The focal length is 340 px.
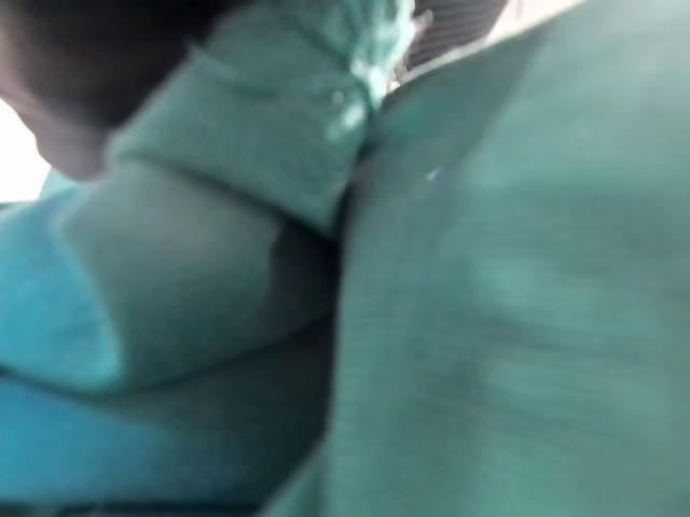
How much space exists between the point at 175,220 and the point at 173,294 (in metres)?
0.020

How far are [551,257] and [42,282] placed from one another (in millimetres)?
122

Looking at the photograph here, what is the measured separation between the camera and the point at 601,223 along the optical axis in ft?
0.215

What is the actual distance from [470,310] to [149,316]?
0.256ft

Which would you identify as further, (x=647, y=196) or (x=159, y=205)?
(x=159, y=205)

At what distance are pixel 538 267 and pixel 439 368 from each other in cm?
2.9

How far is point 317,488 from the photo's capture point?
0.253 ft

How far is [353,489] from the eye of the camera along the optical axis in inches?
2.87

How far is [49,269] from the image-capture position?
9.0cm

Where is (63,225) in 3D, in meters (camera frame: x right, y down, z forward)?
(-0.069, -0.013, 0.089)

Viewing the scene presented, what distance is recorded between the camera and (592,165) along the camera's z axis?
0.230 ft

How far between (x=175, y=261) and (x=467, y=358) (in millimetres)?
75

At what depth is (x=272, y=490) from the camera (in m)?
0.084

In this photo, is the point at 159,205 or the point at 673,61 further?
the point at 159,205

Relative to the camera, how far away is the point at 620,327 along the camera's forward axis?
0.200ft

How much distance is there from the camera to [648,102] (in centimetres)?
6.0

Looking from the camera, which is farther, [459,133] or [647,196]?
[459,133]

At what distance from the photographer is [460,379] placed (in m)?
0.073

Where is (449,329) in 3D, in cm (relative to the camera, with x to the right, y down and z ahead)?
(2.7, 1.2, 7.6)

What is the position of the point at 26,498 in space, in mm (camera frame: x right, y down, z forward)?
(-71, 52, 78)
